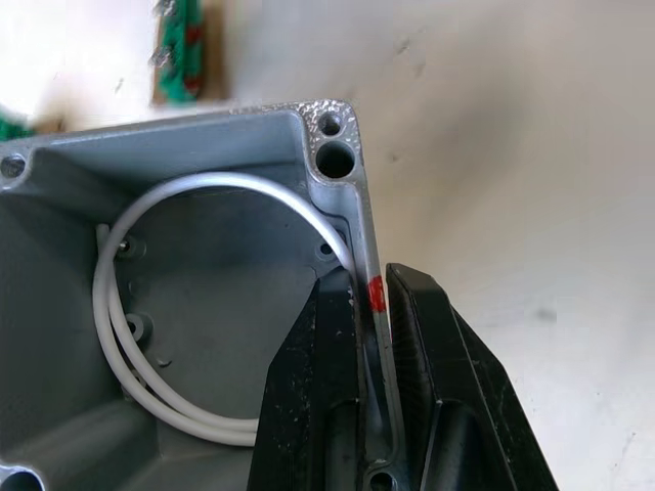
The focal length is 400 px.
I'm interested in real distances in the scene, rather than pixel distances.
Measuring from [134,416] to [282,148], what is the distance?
0.077 metres

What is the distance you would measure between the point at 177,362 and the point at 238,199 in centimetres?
4.7

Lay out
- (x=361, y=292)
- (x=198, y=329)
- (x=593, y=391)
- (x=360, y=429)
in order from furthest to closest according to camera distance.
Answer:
(x=593, y=391) → (x=198, y=329) → (x=361, y=292) → (x=360, y=429)

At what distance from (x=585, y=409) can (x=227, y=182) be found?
13.4 centimetres

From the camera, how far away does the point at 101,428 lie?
0.311 feet

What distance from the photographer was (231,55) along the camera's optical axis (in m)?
0.161

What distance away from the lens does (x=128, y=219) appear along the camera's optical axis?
10.5 centimetres

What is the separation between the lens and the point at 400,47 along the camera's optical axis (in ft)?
0.527

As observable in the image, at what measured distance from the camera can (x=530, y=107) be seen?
0.506 feet

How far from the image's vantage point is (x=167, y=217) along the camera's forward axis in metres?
0.113

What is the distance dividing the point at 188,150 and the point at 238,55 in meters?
0.084

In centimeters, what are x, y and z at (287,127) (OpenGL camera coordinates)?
(-0.9, 2.7, -8.9)

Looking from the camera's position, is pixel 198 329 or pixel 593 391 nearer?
pixel 198 329

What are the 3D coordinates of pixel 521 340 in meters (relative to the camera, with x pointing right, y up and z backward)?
(0.066, -0.031, -0.136)

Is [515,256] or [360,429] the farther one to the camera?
[515,256]

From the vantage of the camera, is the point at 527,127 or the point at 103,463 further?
the point at 527,127

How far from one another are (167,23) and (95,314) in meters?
0.120

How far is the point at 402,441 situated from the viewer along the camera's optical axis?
0.241 feet

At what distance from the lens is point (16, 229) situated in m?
0.092

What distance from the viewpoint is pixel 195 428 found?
0.327 ft

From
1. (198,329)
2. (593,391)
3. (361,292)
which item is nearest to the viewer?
(361,292)

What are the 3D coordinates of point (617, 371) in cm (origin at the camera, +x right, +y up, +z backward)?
(9.8, -4.2, -13.4)

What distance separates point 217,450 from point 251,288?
0.041 m
